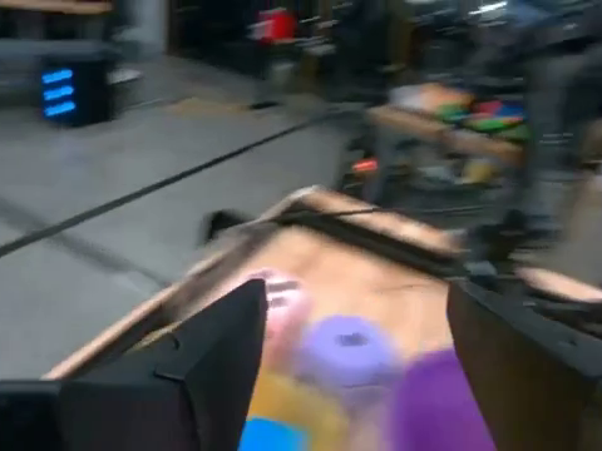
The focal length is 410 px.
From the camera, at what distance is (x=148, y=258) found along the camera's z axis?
6.400ft

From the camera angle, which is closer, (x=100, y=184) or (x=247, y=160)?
(x=100, y=184)

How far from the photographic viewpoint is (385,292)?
614mm

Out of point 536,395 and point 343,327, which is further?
point 343,327

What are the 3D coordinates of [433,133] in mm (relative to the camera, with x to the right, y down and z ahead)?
(589, -410, 1774)

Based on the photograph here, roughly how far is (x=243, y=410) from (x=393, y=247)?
65.3 cm

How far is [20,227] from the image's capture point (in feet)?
6.564

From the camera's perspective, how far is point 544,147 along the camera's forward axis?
0.555 m

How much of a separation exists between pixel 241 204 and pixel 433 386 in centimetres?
231.7

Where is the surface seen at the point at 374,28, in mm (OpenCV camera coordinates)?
(715, -1918, 3907)

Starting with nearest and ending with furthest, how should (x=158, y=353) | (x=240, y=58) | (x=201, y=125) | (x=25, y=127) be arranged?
(x=158, y=353)
(x=25, y=127)
(x=201, y=125)
(x=240, y=58)

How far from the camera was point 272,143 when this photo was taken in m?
3.732

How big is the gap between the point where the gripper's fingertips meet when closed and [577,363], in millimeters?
56

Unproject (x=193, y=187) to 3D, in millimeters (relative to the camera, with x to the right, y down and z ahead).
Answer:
(-690, -247, 2673)

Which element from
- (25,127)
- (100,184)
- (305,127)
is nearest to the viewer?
(100,184)

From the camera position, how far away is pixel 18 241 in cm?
190.7

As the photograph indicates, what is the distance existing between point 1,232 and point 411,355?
82.53 inches

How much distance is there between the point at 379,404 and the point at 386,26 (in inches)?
161.44

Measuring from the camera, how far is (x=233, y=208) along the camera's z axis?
252.5cm

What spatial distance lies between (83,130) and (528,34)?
3348mm

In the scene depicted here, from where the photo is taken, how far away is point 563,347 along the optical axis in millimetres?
65

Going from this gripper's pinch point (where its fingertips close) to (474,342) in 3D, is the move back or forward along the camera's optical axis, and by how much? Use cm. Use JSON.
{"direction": "back", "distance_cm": 2.1}

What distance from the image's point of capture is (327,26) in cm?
409.3

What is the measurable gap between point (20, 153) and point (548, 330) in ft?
10.562

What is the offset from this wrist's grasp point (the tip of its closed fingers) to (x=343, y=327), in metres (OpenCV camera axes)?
(0.025, 0.082, 0.293)

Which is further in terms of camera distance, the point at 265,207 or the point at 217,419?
the point at 265,207

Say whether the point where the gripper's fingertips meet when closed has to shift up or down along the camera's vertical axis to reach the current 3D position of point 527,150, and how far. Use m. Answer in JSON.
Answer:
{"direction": "up", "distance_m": 0.130}
